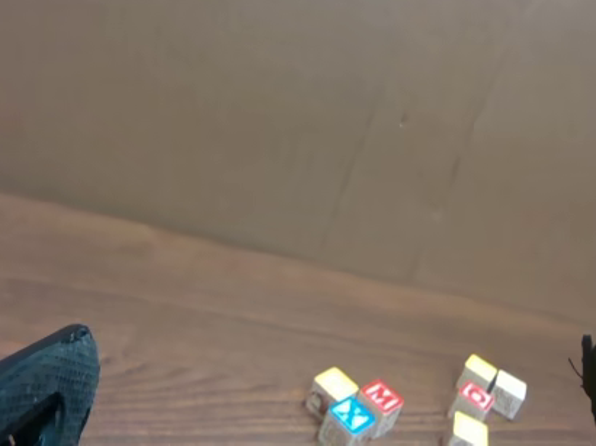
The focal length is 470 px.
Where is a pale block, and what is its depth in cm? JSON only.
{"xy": [332, 385], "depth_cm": 40.1}
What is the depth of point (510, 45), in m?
0.625
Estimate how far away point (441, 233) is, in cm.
70.1
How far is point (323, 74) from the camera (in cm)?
60.2
